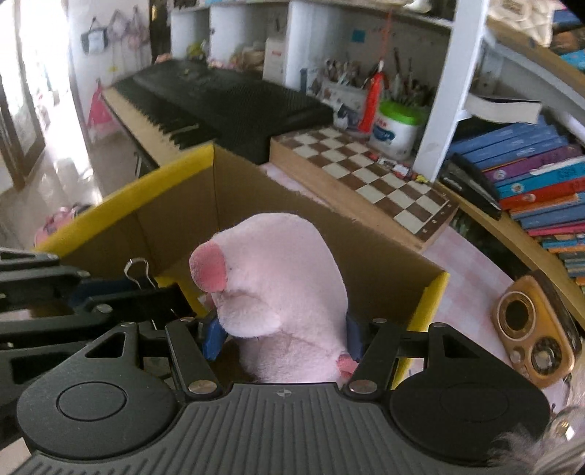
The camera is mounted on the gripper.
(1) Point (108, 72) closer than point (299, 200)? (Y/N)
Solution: N
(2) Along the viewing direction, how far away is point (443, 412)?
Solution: About 0.043 m
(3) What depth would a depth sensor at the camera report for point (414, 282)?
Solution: About 0.177 m
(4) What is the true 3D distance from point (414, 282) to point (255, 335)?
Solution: About 0.128 m
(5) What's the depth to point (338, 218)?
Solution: About 0.197 m
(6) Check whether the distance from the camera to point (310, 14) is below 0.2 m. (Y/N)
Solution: N
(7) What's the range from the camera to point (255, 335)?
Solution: About 0.104 m
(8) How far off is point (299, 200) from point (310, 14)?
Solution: About 0.587 m
